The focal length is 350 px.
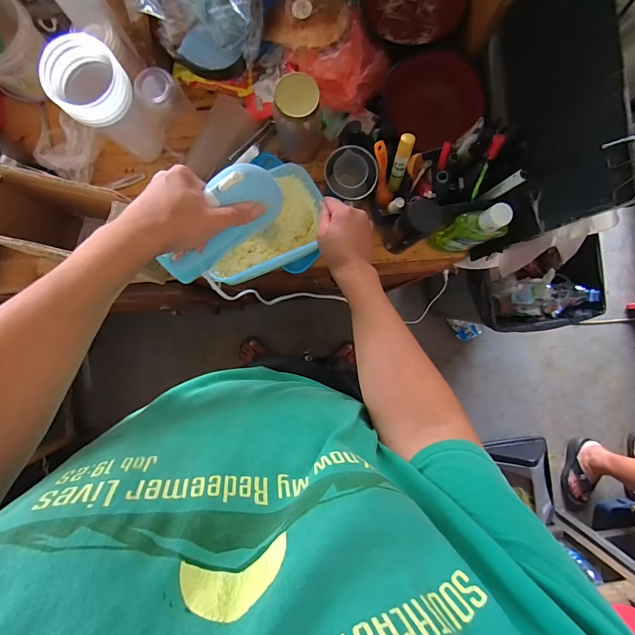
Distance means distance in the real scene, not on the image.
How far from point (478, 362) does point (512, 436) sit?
1.147 feet

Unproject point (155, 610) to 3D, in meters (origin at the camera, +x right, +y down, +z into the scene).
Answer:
(-0.077, 0.139, 0.164)

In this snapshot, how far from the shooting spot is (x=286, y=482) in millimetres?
263

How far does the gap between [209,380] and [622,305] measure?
75.04 inches

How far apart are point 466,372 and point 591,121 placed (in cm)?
126.6

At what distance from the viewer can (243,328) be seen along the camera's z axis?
143.3 centimetres

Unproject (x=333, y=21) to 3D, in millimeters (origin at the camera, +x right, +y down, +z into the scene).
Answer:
(25, -447, 523)

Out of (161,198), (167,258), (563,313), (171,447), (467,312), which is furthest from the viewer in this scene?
(467,312)

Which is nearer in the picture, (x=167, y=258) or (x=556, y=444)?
(x=167, y=258)

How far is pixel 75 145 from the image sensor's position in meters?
0.563

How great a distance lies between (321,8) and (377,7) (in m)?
0.133

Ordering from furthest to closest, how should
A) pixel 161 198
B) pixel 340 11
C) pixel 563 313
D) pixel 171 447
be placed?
1. pixel 563 313
2. pixel 340 11
3. pixel 161 198
4. pixel 171 447

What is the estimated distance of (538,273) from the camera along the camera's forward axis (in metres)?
1.072

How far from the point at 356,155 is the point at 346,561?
53.5 cm

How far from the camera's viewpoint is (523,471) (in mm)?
1330

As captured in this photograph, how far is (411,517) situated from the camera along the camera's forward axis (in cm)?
21.2

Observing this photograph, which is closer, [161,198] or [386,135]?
[161,198]

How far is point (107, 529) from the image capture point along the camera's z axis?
194 mm

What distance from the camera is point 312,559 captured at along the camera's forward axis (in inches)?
6.86

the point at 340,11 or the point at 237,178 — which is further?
the point at 340,11

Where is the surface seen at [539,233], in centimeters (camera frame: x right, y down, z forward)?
(28.9, -10.9, 45.2)

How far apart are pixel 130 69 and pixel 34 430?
500 millimetres

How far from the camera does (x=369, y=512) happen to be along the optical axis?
8.03 inches
